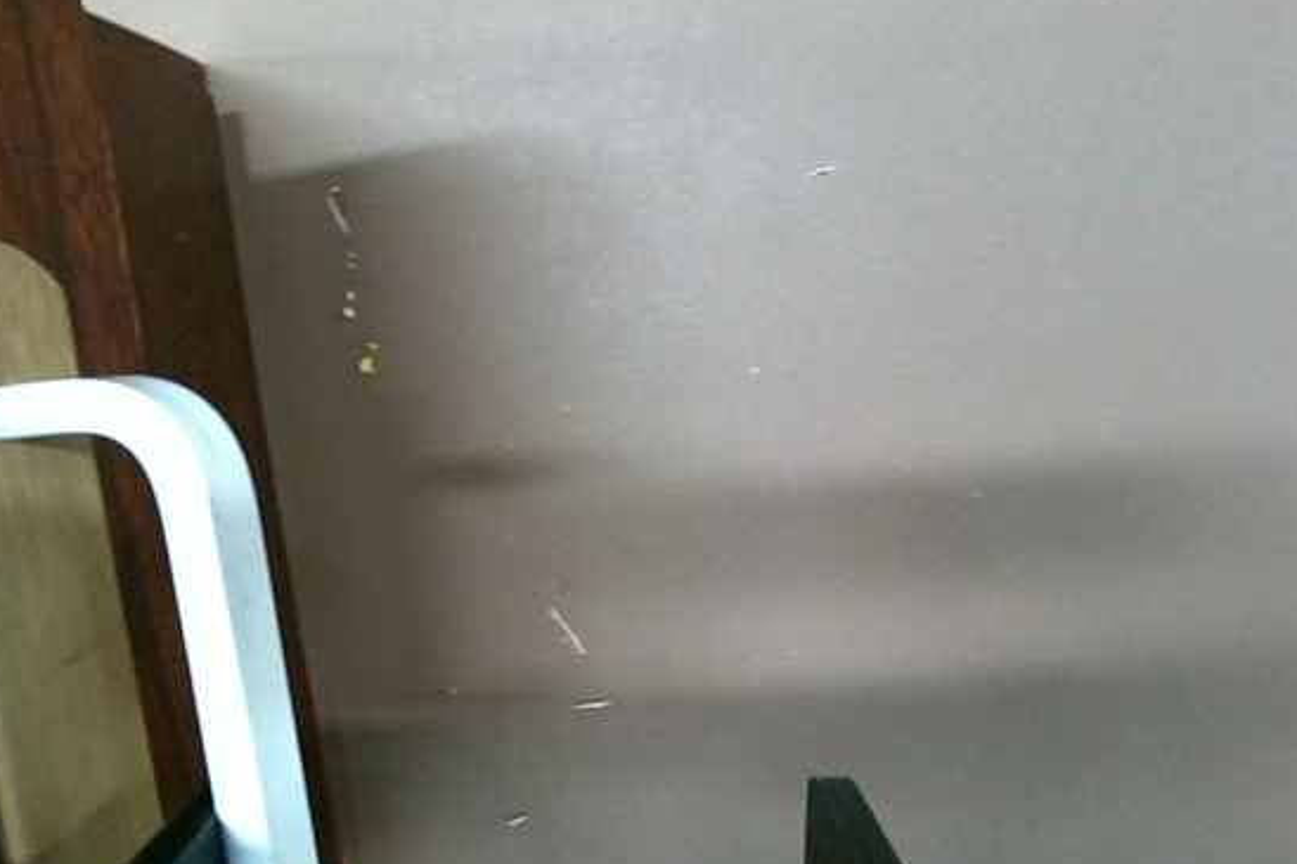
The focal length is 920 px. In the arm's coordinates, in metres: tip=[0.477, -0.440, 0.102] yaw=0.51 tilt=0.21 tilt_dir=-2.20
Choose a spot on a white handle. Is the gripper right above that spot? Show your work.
White handle: at (181, 441)
Spot straight below the gripper: (634, 595)
Error right in the picture ≈ -0.040 m
Error up in the picture ≈ 0.070 m
Picture right, in the arm's axes = (cos(yaw), sin(yaw)) = (cos(0.51), sin(0.51)) = (0.873, 0.488)
Picture up, in the arm's axes = (-sin(yaw), cos(yaw)) = (-0.488, 0.873)
Move = error right × picture right + error up × picture up = -0.040 × (0.873, 0.488) + 0.070 × (-0.488, 0.873) = (-0.069, 0.042) m
Goal = tip + move = (0.477, -0.440) + (-0.069, 0.042) = (0.408, -0.398) m
Distance to move = √((-0.069)² + 0.042²) = 0.081 m
Lined up (within 0.02 m)? 0.081 ≥ 0.02, so no
